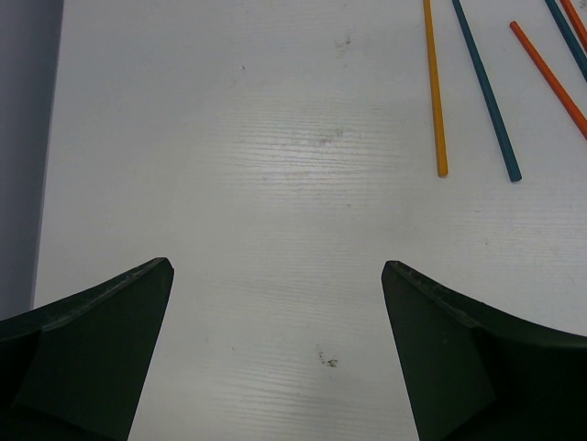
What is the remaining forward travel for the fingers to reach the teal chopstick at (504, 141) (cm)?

Roughly 14.9 cm ahead of the tips.

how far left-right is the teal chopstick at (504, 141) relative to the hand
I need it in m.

0.175 m to the right, approximately.

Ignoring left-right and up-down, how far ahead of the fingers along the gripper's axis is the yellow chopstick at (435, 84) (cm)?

19.6 cm along the approach axis.

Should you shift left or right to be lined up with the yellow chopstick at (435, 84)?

Right, as far as I can tell.

